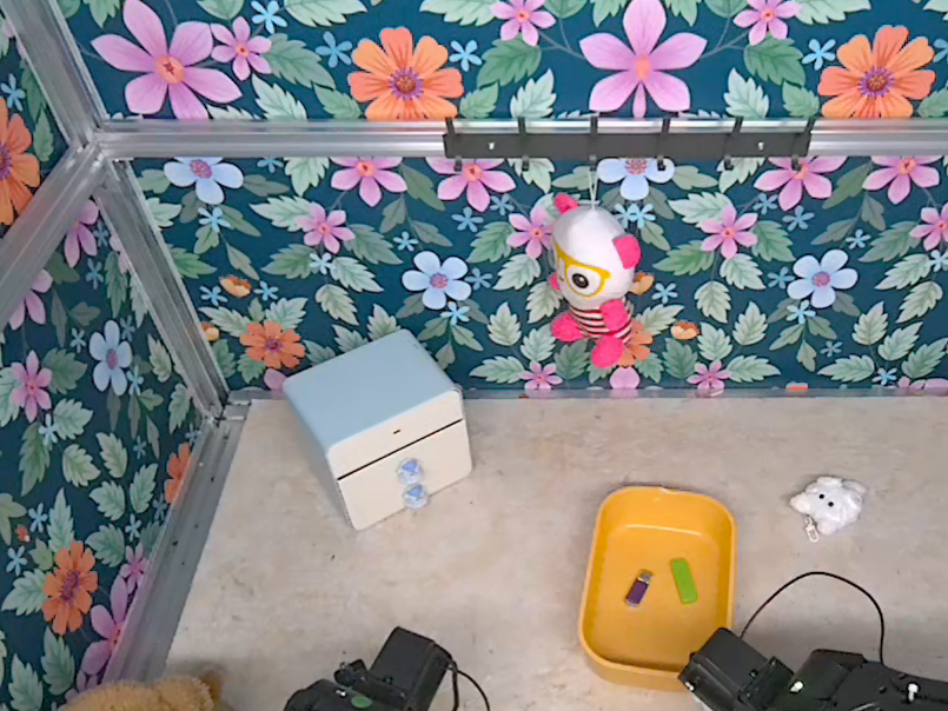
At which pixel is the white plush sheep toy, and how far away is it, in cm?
(832, 506), 106.5 cm
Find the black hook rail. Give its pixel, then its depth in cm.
(522, 144), 93.6 cm
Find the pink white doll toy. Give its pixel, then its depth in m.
(596, 256), 0.979 m
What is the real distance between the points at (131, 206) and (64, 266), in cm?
11.3
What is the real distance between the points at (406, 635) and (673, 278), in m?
0.613
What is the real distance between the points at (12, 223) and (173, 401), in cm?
36.6
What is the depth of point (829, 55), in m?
0.901
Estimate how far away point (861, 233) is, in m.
1.073
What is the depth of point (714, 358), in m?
1.227
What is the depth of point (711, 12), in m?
0.864
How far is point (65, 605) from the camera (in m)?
0.947
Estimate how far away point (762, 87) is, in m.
0.929
